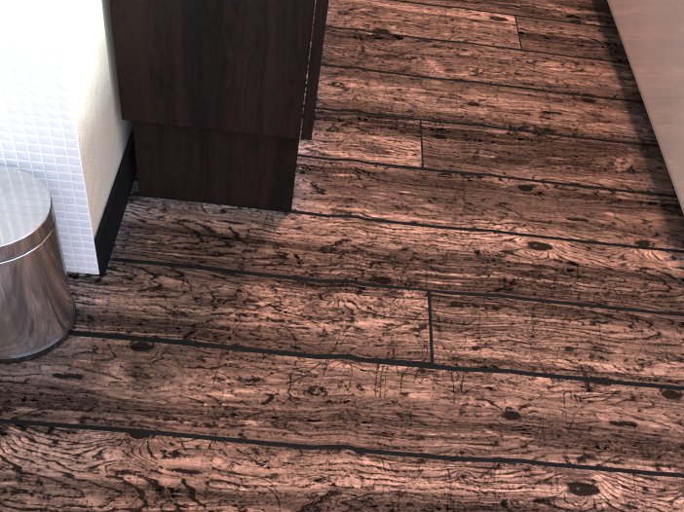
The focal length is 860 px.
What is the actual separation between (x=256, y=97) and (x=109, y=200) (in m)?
0.35

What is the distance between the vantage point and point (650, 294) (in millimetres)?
1811

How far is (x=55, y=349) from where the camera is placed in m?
1.53

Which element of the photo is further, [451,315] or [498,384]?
[451,315]

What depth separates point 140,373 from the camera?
151cm

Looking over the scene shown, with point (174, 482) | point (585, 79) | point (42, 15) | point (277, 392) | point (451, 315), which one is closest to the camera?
point (42, 15)

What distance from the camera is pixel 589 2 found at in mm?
2803

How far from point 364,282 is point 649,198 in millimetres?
783

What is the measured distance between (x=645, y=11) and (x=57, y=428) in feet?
5.77

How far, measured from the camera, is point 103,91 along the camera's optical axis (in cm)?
158

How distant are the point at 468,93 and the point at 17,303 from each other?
4.44 ft

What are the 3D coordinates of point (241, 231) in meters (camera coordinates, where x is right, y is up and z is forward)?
(-0.21, 0.05, 1.81)

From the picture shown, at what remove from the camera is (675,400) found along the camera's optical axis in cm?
160

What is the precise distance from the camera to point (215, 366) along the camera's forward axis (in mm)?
1539

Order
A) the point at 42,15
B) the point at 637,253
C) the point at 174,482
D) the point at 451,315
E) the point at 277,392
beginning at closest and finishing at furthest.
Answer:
the point at 42,15
the point at 174,482
the point at 277,392
the point at 451,315
the point at 637,253

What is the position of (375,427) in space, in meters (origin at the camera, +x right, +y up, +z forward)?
(0.06, -0.30, 1.48)

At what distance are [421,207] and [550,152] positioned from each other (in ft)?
1.41

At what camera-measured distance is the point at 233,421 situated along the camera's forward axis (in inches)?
57.3

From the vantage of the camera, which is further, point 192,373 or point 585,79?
point 585,79

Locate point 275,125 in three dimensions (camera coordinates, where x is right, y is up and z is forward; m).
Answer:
(-0.13, 0.25, 1.69)

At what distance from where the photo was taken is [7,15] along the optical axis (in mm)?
1262

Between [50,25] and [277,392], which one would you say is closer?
[50,25]

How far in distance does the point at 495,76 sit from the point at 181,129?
102 centimetres
